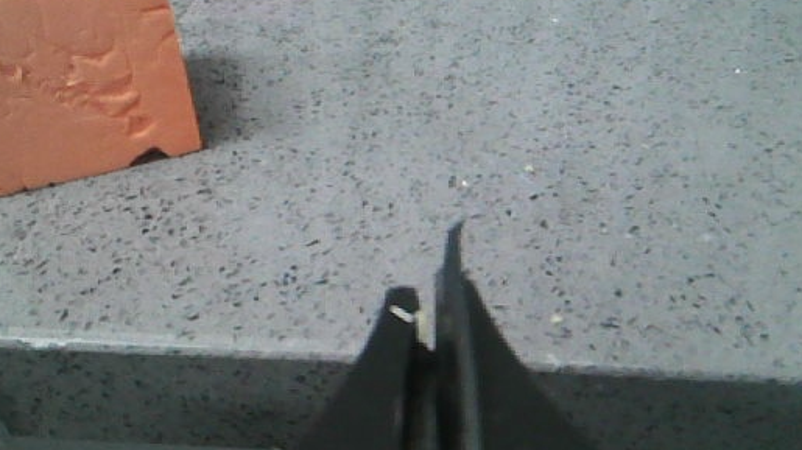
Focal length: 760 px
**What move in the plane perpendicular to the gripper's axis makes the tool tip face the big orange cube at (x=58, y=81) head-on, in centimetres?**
10.0 cm left and 1.1 cm up should do it.

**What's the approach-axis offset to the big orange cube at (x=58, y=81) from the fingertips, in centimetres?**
The big orange cube at (x=58, y=81): 9.9 cm.

